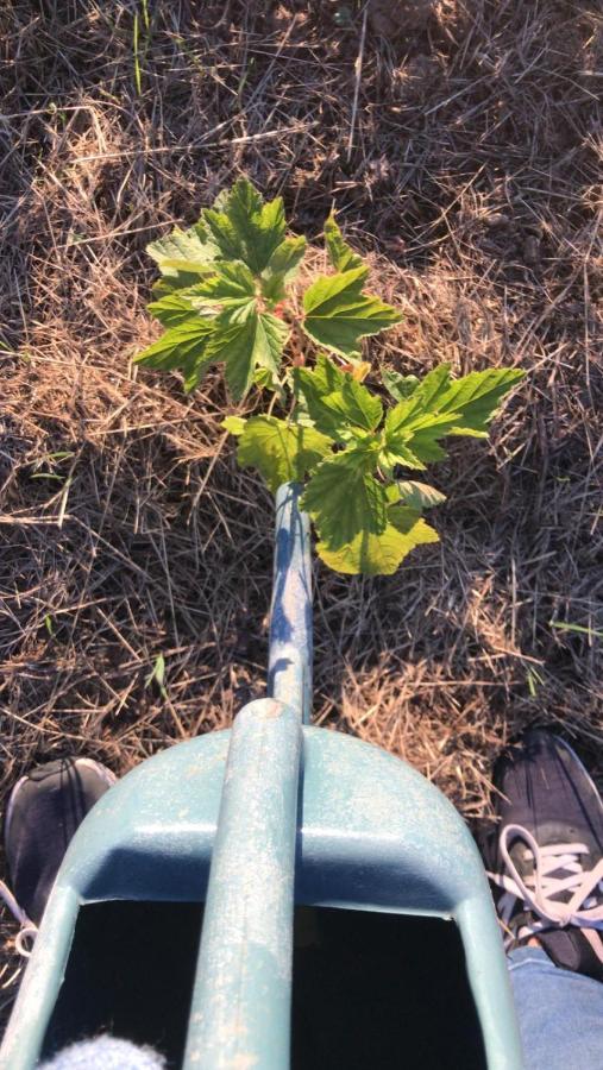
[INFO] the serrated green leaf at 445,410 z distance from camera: 65 centimeters
